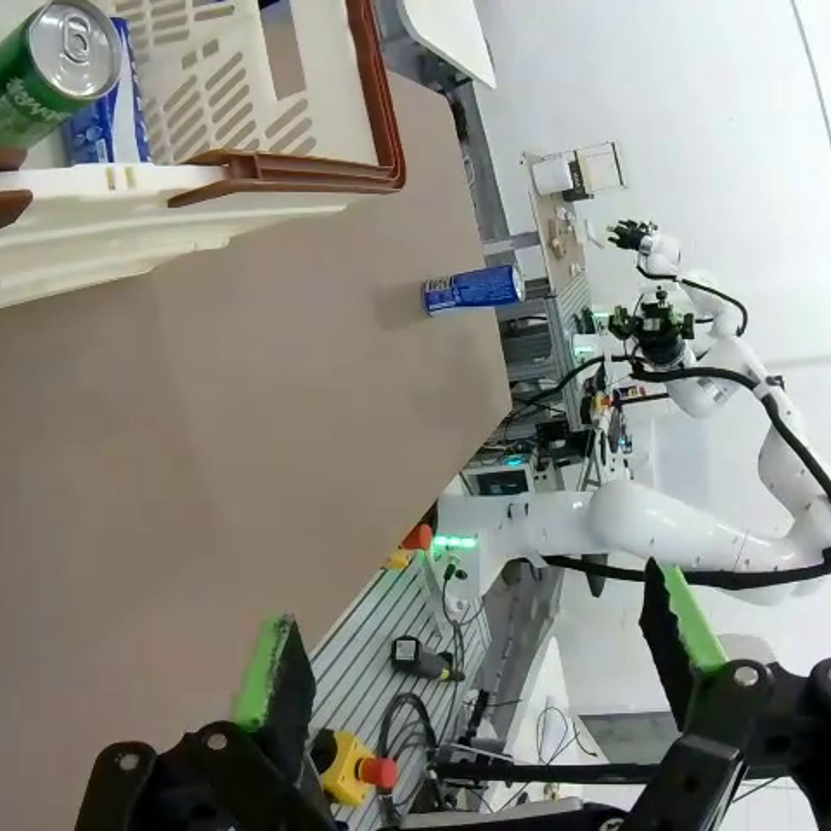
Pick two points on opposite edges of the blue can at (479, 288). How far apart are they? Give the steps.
True size ~ 13.8 cm
Endpoints: (423, 298), (522, 282)
Size in the image = sqrt((522 - 423)**2 + (298 - 282)**2) = 100 px
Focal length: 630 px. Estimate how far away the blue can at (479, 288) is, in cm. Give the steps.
Depth = focal length * true size / size in the image = 630 * 13.8 / 100 = 86.9 cm
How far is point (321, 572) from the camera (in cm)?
55.8
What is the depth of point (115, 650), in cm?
33.8
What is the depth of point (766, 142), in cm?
367.2
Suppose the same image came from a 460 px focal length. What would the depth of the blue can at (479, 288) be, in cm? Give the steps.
Depth = focal length * true size / size in the image = 460 * 13.8 / 100 = 63.5 cm
